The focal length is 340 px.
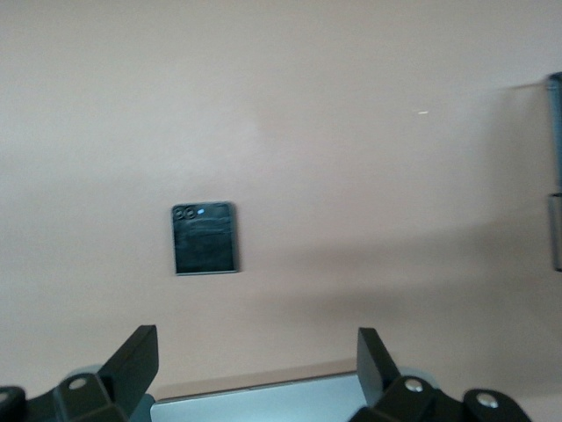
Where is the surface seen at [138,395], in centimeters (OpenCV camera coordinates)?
(-5.6, 7.0, 12.9)

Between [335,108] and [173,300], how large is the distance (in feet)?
0.978

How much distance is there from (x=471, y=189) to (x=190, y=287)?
35.0cm

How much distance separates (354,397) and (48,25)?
57.0 centimetres

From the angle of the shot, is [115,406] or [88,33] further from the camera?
[88,33]

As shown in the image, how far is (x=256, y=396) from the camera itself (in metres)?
0.410

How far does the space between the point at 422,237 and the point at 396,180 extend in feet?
0.242

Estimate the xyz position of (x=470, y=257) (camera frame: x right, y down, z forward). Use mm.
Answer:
(219, 53, 396)

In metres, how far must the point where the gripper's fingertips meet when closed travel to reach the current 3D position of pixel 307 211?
0.246

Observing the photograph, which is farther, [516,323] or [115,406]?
[516,323]

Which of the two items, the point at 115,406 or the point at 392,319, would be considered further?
the point at 392,319

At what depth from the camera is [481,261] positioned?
39.6cm

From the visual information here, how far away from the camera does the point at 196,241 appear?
404 mm

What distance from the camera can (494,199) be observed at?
1.284 feet

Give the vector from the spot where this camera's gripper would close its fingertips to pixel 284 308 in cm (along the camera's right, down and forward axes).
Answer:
(1.2, 5.5, 24.3)

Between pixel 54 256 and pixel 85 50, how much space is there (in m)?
0.250

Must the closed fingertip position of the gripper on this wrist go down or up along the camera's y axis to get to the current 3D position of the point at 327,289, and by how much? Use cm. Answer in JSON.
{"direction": "down", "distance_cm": 3.2}

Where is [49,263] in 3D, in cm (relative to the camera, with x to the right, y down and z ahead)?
(-28.7, 6.2, 41.3)

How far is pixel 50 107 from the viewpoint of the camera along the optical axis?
40.2 cm

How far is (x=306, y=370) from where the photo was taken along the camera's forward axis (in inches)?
16.17

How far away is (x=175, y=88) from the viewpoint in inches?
15.58

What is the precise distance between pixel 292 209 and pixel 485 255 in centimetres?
23.2

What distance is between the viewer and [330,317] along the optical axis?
40.6 centimetres

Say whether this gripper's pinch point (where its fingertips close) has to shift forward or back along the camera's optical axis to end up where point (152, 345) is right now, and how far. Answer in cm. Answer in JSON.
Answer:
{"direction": "back", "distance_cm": 1.9}

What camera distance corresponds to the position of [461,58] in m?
0.383
